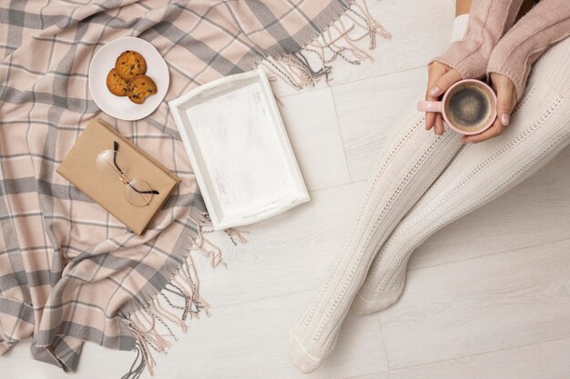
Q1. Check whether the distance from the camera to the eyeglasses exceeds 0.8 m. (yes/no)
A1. yes

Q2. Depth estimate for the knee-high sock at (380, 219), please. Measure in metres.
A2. It's about 1.41 m away.

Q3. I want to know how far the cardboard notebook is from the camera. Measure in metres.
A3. It's about 1.53 m away.

